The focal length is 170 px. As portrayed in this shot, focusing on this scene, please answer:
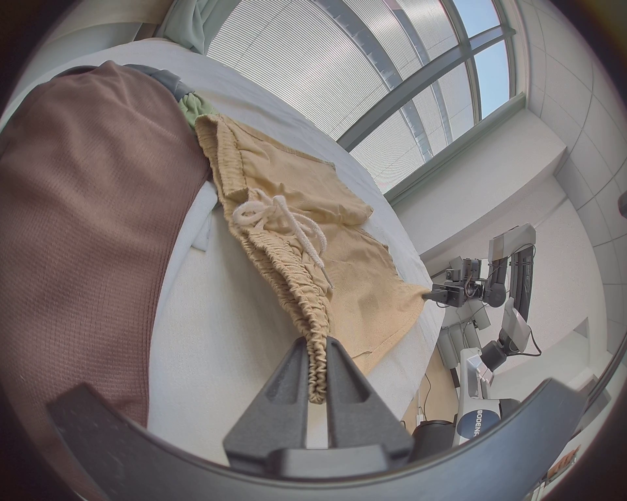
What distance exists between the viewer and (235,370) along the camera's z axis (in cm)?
10.5

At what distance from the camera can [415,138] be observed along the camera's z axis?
138.0 cm

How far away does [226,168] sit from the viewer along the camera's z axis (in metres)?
0.163

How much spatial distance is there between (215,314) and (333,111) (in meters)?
1.532

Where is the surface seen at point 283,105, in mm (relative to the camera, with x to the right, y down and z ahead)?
(-152, -754, 704)

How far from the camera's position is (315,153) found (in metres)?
0.531

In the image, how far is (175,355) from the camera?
82 mm

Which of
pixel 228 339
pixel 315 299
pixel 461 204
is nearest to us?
pixel 315 299

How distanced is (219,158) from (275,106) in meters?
0.640

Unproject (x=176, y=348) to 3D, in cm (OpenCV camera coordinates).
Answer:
(-9.3, 6.6, 8.5)

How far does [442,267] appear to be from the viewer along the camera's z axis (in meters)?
2.063

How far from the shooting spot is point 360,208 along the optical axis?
0.433 m

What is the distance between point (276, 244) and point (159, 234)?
8.7 cm

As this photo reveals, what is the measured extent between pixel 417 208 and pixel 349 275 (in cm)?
212.8

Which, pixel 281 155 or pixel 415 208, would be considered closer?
pixel 281 155

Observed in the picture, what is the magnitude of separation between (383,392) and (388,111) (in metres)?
1.710

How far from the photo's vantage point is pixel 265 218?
136 mm

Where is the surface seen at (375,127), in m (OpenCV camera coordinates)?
(0.543, -1.077, 1.222)

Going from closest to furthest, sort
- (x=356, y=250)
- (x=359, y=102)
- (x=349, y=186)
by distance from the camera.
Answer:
(x=356, y=250) < (x=349, y=186) < (x=359, y=102)

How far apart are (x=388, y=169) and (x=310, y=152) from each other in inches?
62.50

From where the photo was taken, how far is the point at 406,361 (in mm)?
276

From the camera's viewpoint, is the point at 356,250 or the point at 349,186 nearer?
the point at 356,250

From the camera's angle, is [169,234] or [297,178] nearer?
[169,234]
